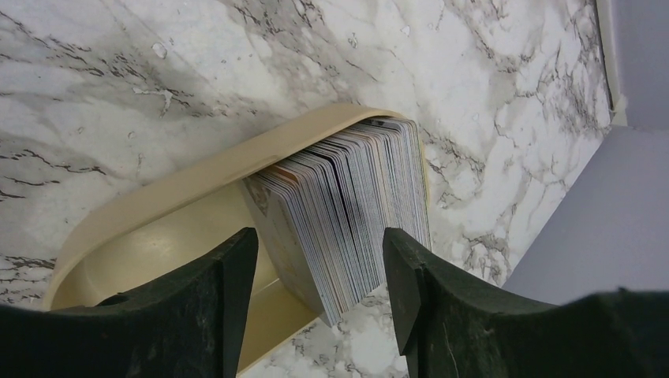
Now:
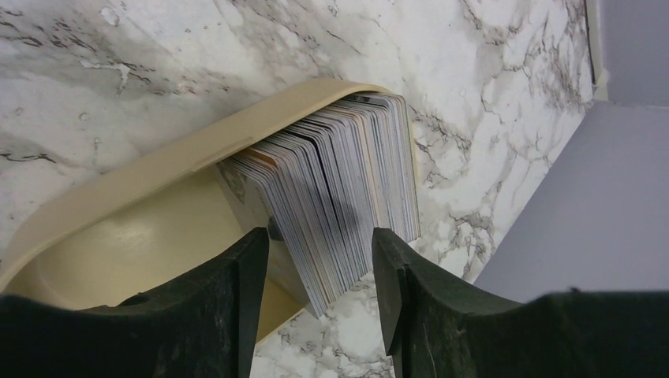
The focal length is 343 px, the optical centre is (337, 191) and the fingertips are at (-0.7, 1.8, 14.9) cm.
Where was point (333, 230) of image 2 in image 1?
[347, 241]
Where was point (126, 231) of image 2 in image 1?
[160, 238]
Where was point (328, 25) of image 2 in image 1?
[348, 56]
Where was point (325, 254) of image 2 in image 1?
[338, 263]
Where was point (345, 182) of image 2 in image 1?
[360, 198]
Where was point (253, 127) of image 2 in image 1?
[278, 146]
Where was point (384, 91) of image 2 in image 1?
[397, 116]
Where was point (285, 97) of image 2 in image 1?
[307, 120]
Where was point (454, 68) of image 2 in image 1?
[467, 94]
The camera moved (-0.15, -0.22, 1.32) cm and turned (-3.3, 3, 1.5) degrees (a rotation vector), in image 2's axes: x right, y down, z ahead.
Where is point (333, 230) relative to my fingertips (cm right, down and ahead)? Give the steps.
Same point in image 1: (347, 241)
Lens distortion: small
With the camera's turn undone = (347, 241) rotated by (3.3, -3, -1.5) degrees = (330, 221)
Disparity in y = 221 - 230 = -9 px, too small to triangulate
Depth: about 15.2 cm
Right of the camera = (x - centre x) * depth / focal length = (333 - 337) * 15.2 / 343 = -0.2 cm
Down from the camera = (y - centre y) * depth / focal length = (230 - 191) * 15.2 / 343 = 1.7 cm
Offset = (right, down, depth) - fingertips = (-0.2, 1.7, 15.2) - (-0.7, 1.8, 14.9) = (0.5, -0.1, 0.3) cm
If I closed now, would that point be between the fingertips? yes
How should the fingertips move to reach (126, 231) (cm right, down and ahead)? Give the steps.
Same point in image 1: (160, 238)
Lens distortion: small
With the camera's turn undone = (160, 238) rotated by (3.3, -3, -1.5) degrees = (139, 224)
Disparity in x = 139 - 126 = 13 px
Pixels from centre = 139 - 337 = -198 px
Depth = (focal length * move right - pixels from centre * move ahead) / disparity = (343 * (-0.15) - (-198) * 1.32) / 13 = (-51.45 - (-261.36)) / 13 = 209.91 / 13 = 16.1 cm
Right of the camera = (x - centre x) * depth / focal length = (126 - 337) * 16.1 / 343 = -9.9 cm
Down from the camera = (y - centre y) * depth / focal length = (231 - 191) * 16.1 / 343 = 1.9 cm
Offset = (right, down, depth) - fingertips = (-9.9, 1.9, 16.1) - (-0.7, 1.8, 14.9) = (-9.2, 0.1, 1.2) cm
If I closed now, would that point be between the fingertips? no
